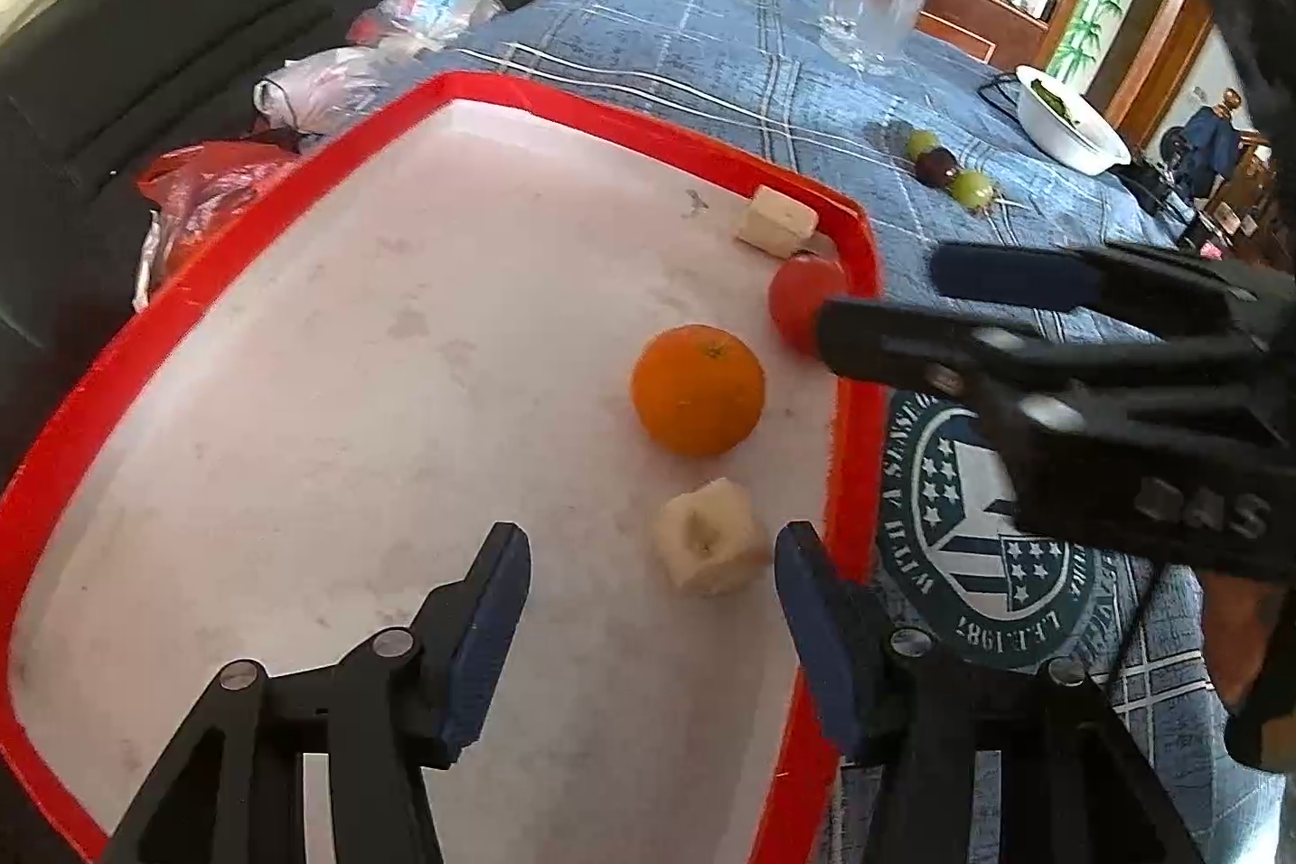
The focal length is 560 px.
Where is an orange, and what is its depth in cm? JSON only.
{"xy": [696, 387], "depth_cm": 13.7}
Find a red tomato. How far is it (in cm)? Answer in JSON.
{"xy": [806, 280], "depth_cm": 17.7}
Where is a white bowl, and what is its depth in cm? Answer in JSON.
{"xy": [1087, 145], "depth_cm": 36.2}
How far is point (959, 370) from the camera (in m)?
0.087
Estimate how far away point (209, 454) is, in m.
0.118
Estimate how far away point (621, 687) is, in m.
0.114
